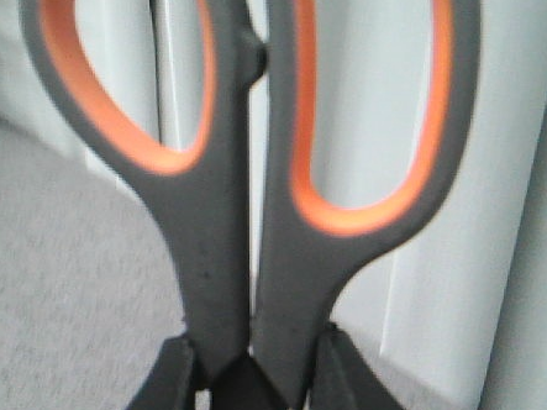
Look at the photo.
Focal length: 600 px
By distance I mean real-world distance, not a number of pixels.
spatial distance the spot at pixel (152, 196) to the spot at pixel (272, 216):
19 mm.
spatial distance the spot at pixel (394, 54) to the spot at pixel (305, 288):
309 mm.
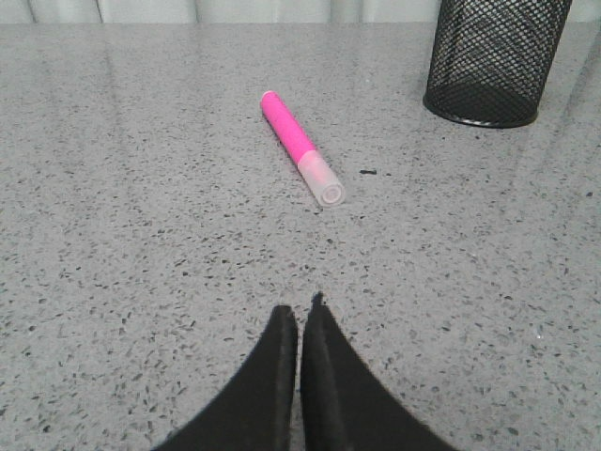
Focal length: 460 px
spatial distance the spot at pixel (161, 168) to the spot at pixel (84, 281):
95 mm.
spatial distance the spot at pixel (477, 129) to the spot at pixel (182, 267):
224 mm.
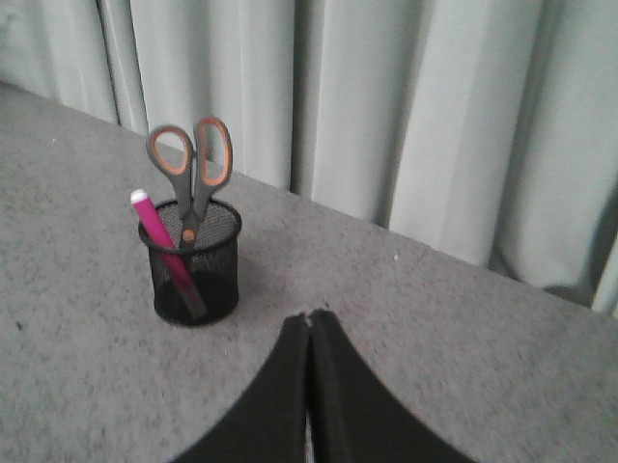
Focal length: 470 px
spatial distance the spot at pixel (16, 103) to the spot at pixel (404, 273):
748 mm.
spatial distance the spot at pixel (94, 165) to the spot at pixel (152, 362):
386 mm.
